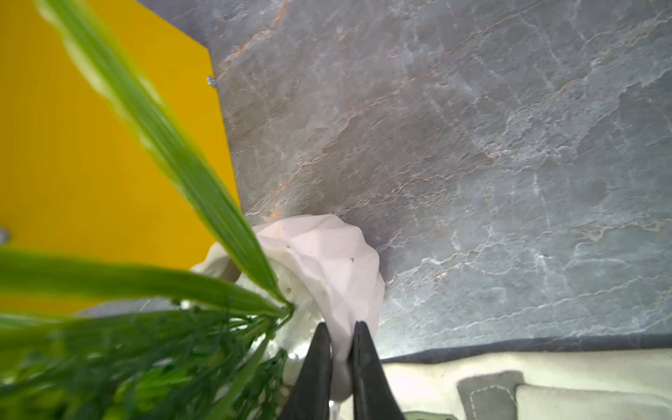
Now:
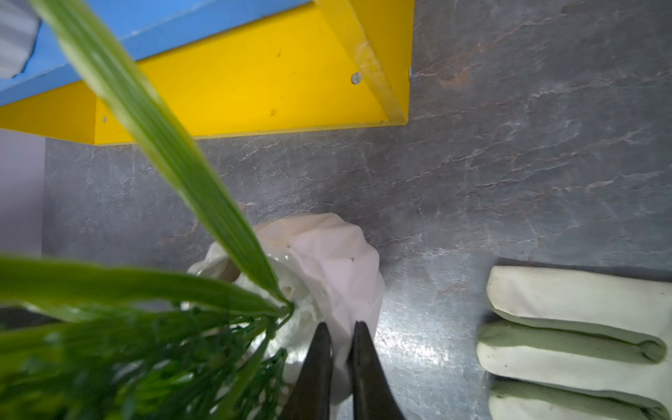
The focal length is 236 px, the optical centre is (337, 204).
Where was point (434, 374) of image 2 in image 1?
out of view
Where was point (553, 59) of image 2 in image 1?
[328, 191]
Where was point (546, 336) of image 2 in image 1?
out of view
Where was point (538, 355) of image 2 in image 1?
out of view
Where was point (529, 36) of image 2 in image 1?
[308, 175]
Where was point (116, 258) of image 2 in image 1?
out of view
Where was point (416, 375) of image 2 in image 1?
out of view
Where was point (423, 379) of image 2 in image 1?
out of view
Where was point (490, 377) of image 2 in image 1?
out of view
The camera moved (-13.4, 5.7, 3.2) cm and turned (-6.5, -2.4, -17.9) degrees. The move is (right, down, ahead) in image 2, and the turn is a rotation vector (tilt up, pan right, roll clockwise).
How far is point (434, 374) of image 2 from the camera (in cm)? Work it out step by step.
In image 1: out of view, so can't triangulate
Estimated depth ≈ 18.2 cm
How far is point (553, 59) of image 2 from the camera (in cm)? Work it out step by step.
In image 1: (328, 191)
Lens distortion: small, but non-square pixels can throw off triangulation
Estimated depth ≈ 15.4 cm
